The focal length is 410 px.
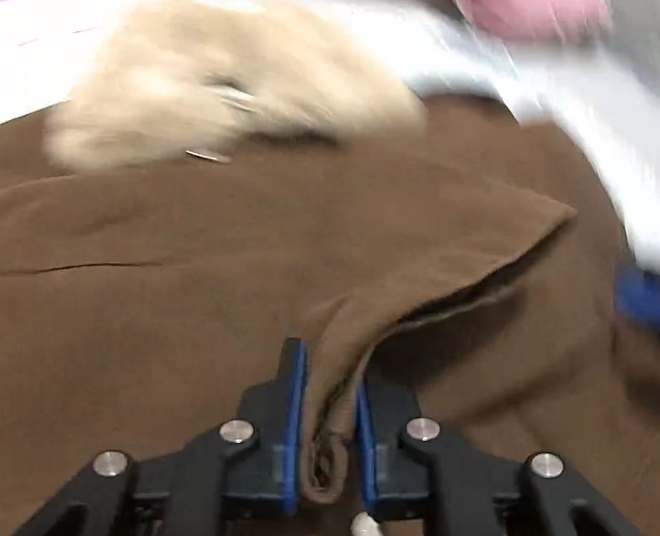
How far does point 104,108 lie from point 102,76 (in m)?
0.033

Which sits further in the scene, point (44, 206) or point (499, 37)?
point (499, 37)

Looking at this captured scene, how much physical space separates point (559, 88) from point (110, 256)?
0.590 meters

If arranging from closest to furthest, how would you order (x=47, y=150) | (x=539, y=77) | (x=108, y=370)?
1. (x=108, y=370)
2. (x=47, y=150)
3. (x=539, y=77)

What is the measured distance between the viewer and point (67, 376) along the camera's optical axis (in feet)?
0.446

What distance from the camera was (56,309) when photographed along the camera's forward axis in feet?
0.492

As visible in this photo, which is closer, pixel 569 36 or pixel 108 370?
pixel 108 370

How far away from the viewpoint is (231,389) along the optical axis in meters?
0.150

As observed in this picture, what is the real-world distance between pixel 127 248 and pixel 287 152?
11.2cm

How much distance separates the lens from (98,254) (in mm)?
172

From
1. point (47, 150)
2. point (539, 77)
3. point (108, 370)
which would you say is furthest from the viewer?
point (539, 77)

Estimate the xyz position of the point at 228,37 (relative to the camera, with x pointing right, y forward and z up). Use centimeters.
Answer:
(-7.5, 26.0, 17.0)

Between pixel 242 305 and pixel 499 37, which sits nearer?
pixel 242 305

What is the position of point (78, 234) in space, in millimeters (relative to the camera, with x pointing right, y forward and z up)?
(-125, 175, 16)

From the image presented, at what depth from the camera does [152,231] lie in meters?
0.187

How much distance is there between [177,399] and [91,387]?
37 millimetres

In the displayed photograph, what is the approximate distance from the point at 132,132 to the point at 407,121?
182mm

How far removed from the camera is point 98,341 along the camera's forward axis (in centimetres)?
14.8

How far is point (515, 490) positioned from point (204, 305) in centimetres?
14.1

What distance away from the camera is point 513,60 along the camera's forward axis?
492 millimetres

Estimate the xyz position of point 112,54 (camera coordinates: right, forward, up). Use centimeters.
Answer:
(-14.8, 22.0, 14.4)

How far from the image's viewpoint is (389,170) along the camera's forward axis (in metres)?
0.237

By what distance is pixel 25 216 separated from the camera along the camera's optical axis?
16.8 cm
